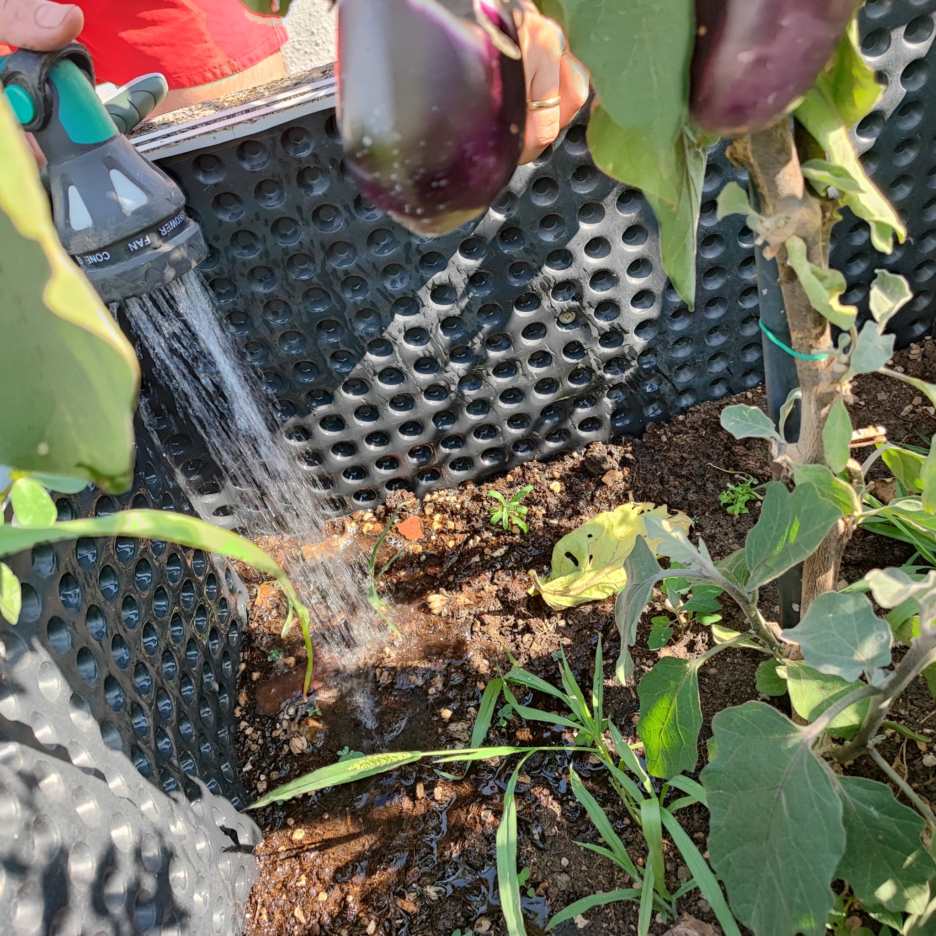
**Compute the depth of the green leaf at (658, 185) in camera coordinates. In centimetres, please. Format: JSON**
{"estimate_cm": 53.5}

**How far does the camera sit from the thick eggplant stem at (800, 316) in centimetres? Format: JSON**
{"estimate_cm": 71.1}

**Please compute the straight-line distance between the green plant tie at (788, 347) and the black plastic stake at (778, 394). In centimetres, please. Format: JSON**
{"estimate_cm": 7.3}

**Now find how far the thick eggplant stem at (800, 316) is from the surface at (55, 173). In centimetres, please. Format: JSON**
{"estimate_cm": 70.9}

**The green plant tie and the surface at (100, 364): which one is nearer to the camera? Format: JSON**
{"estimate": "surface at (100, 364)"}

**What margin of depth does the surface at (55, 173) have over the surface at (622, 34) in centimetres? Format: JSON**
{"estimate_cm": 53.3}

**How far is it from the surface at (622, 34) over to the green leaf at (658, 185) in centimetres? Format: JSON**
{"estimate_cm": 7.4}

**From this vantage point, how far off is the black plastic stake in centimetres? Format: JSON**
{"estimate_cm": 81.0}

